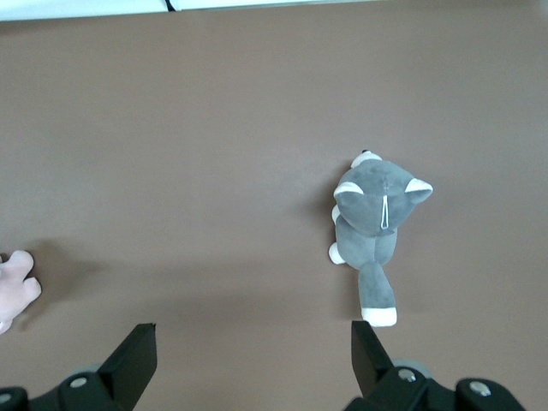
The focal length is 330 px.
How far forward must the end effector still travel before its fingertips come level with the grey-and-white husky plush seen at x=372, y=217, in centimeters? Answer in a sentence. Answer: The remaining forward travel before the fingers are even with the grey-and-white husky plush seen at x=372, y=217 is 31.4 cm.
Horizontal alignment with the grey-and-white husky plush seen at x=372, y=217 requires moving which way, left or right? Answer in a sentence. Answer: In this image, the grey-and-white husky plush seen at x=372, y=217 sits on the gripper's right.
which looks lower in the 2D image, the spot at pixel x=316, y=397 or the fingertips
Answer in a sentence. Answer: In the 2D image, the spot at pixel x=316, y=397 appears lower than the fingertips.
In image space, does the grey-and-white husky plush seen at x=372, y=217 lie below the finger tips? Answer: No.
